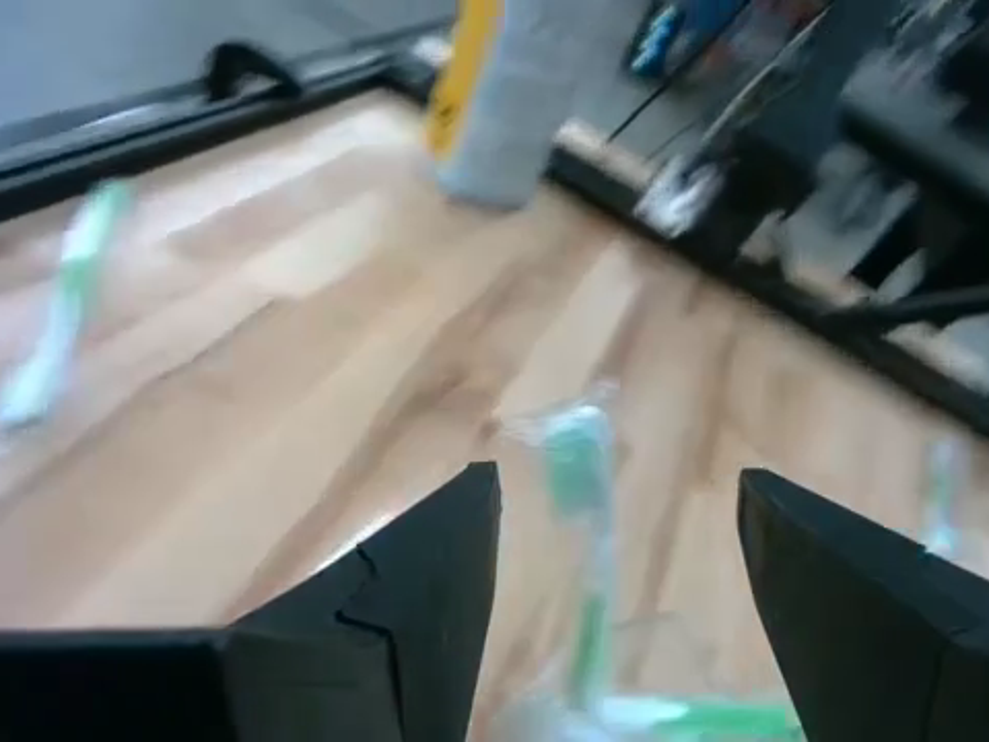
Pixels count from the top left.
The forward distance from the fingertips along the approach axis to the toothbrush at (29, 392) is 166mm.
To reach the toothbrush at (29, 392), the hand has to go left.
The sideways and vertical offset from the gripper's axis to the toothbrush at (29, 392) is 238mm to the left and 47mm down.
